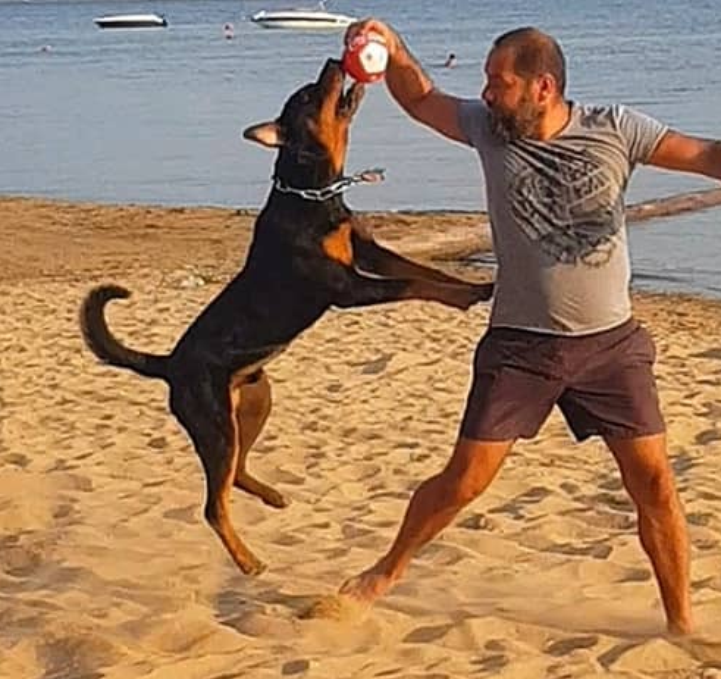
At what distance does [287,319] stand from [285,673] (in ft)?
3.38

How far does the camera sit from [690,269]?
1770cm

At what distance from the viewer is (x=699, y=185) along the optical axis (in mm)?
23594

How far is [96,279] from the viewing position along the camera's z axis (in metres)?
16.2

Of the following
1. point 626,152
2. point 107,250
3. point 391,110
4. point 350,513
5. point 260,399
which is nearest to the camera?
point 626,152

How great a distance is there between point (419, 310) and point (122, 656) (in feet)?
25.0

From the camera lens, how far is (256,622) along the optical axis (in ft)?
19.8

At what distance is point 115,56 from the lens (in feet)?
234

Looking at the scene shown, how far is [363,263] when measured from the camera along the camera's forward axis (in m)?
5.86

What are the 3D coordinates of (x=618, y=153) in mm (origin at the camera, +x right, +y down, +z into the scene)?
(695, -500, 5336)

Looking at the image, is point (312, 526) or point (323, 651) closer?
point (323, 651)

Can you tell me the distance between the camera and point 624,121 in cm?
536

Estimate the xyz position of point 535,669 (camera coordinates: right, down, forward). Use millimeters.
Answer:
(484, 913, 5529)

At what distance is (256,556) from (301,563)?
166 millimetres

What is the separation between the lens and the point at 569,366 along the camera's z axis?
5389 millimetres

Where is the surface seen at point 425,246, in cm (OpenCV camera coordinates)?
(56, -80, 1709)

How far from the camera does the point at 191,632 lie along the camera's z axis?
5.92m

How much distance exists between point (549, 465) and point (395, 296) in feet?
8.94

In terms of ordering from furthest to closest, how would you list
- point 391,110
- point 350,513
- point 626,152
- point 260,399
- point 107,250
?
point 391,110 > point 107,250 > point 350,513 > point 260,399 > point 626,152

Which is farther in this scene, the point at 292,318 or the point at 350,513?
the point at 350,513

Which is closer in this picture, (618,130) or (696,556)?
(618,130)

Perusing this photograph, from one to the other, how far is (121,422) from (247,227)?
39.0 feet

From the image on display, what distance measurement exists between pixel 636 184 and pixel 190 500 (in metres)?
17.0
